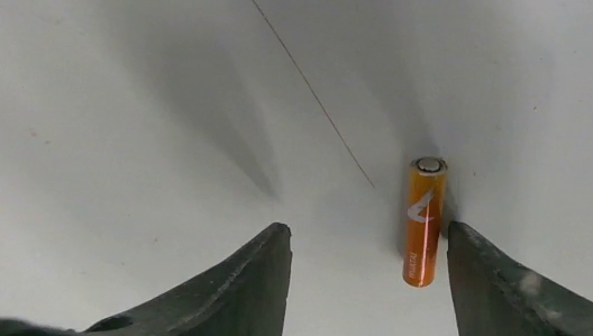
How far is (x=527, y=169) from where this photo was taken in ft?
0.41

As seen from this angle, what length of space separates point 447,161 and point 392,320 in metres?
0.07

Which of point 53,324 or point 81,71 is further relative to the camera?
point 53,324

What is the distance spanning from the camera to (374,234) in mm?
155

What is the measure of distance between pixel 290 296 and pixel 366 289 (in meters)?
0.03

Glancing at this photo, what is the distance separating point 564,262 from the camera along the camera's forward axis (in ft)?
0.45

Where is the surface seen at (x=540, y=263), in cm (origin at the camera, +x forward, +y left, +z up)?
(14.1, -7.6, -3.0)

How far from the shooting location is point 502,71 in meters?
0.12

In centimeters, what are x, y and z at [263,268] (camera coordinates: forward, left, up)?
(11.1, 0.7, -2.3)

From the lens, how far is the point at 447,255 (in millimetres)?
147

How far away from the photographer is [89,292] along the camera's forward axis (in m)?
0.22

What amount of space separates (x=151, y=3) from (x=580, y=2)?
0.11 metres

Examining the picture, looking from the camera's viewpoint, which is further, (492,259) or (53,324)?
(53,324)

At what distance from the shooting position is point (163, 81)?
14.9 cm

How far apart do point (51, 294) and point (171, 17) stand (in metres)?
0.15

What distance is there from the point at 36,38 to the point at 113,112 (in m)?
0.03

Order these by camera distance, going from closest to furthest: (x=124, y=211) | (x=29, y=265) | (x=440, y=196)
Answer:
(x=440, y=196)
(x=124, y=211)
(x=29, y=265)

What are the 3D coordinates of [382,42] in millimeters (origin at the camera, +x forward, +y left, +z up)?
(122, -22, 32)

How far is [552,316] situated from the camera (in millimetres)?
72

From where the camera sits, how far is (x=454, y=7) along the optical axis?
0.367ft

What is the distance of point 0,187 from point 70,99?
59mm

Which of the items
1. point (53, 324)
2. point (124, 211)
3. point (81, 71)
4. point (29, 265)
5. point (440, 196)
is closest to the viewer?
point (440, 196)

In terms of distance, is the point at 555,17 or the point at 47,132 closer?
the point at 555,17
